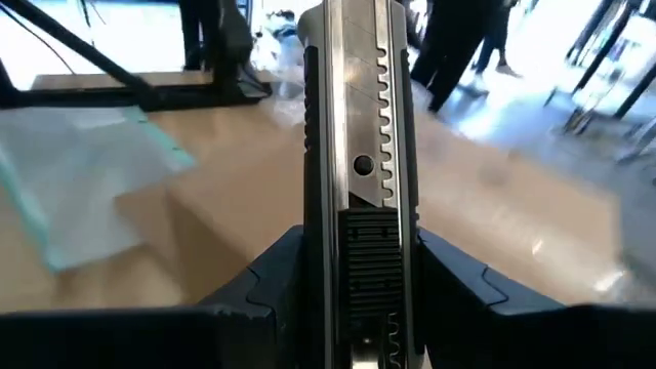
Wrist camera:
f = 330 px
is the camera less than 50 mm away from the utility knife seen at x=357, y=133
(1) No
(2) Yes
(1)
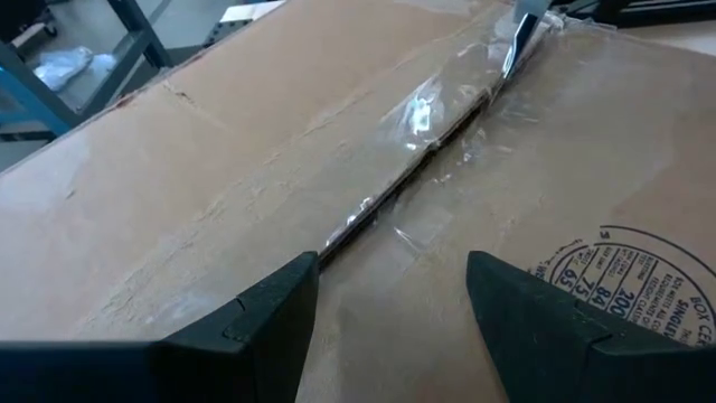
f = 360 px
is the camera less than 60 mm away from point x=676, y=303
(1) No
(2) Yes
(1)
